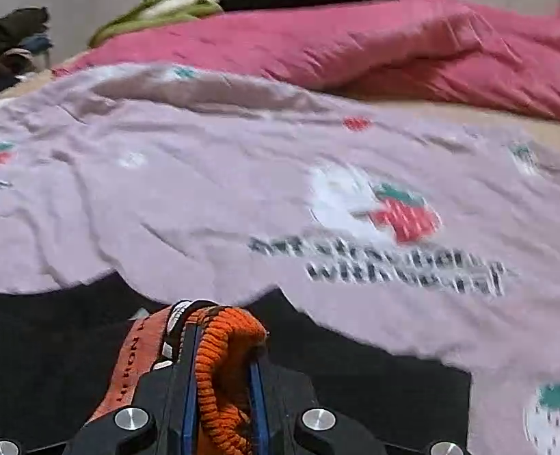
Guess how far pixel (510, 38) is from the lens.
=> 86.6 cm
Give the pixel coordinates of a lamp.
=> Can't see any lamp
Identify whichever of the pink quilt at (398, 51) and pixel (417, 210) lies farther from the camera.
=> The pink quilt at (398, 51)
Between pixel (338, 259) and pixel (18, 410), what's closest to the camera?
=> Pixel (18, 410)
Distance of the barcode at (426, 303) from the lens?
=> Barcode not visible
